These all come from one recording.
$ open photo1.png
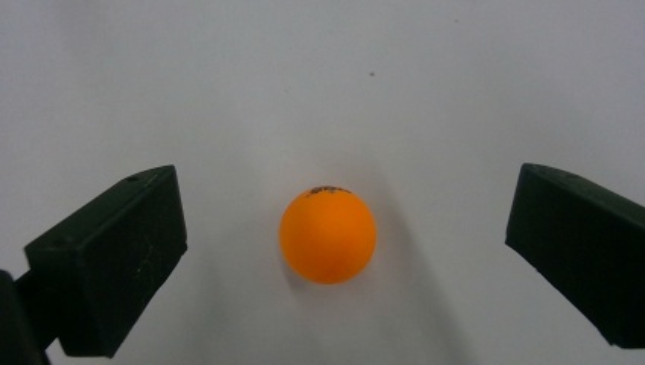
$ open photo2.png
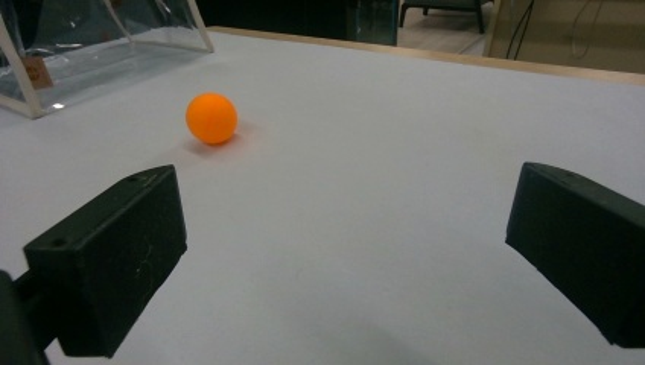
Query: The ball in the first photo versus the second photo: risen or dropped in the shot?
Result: dropped
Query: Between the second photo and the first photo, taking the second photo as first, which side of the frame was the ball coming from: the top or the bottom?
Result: the top
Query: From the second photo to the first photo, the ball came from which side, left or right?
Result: left
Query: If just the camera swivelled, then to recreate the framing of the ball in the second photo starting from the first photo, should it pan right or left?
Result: right
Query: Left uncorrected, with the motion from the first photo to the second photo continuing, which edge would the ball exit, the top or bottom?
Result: top
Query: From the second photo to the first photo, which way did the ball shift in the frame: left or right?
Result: right
